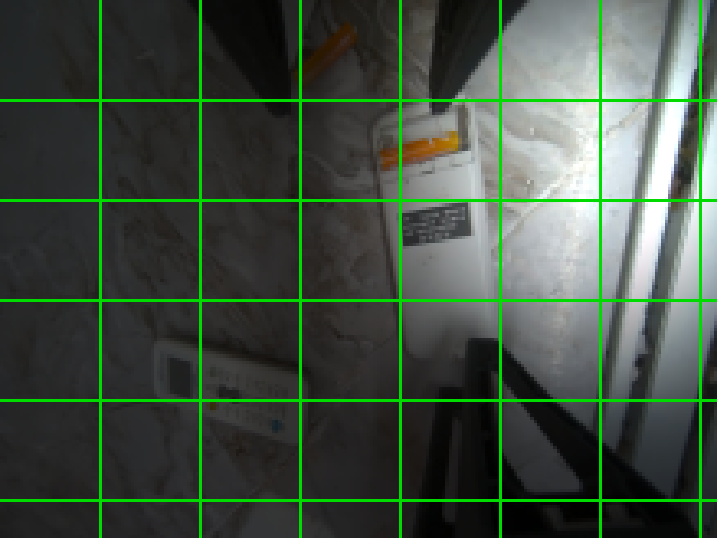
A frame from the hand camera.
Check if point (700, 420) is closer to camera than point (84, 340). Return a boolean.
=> true
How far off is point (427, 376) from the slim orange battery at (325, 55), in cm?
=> around 19.3 cm
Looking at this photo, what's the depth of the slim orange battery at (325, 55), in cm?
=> around 17.3 cm
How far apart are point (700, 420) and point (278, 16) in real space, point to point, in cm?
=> around 25.8 cm
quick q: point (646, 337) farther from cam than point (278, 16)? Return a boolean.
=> true
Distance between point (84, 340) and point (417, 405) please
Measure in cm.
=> around 31.4 cm
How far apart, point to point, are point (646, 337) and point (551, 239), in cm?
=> around 6.8 cm
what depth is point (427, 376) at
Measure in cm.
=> around 19.6 cm
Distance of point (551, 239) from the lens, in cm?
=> around 16.4 cm
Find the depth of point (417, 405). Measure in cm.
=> around 20.2 cm
